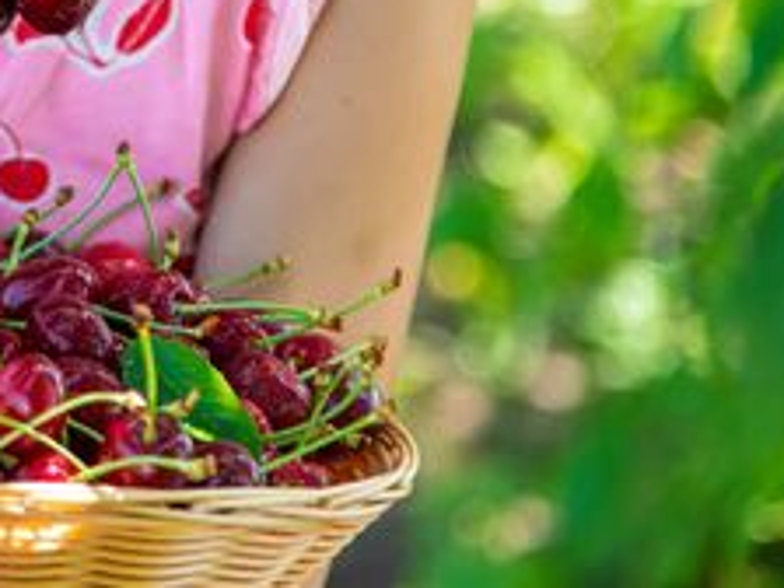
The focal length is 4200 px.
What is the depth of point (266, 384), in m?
0.948
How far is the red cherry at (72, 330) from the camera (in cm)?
93.7
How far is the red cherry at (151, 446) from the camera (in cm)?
89.1
